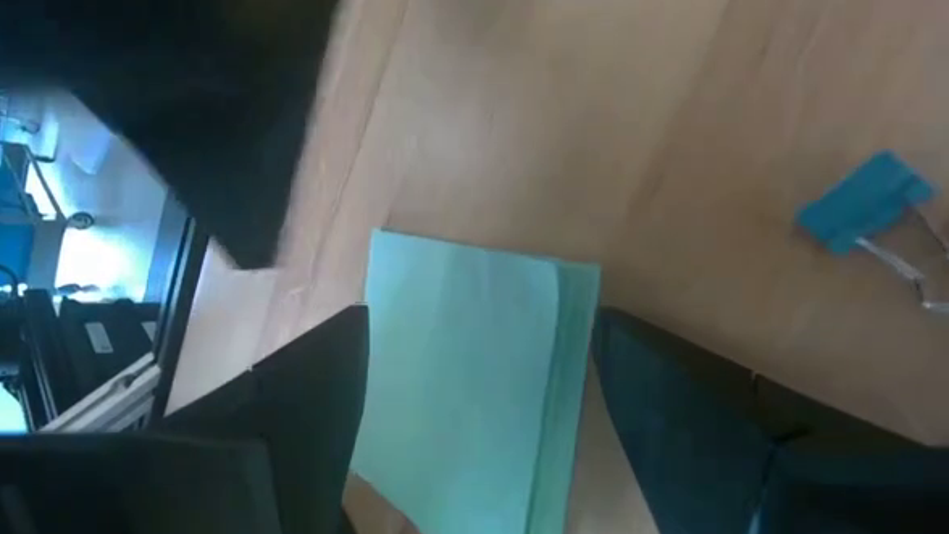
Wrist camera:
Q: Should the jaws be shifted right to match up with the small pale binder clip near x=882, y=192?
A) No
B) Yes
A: B)
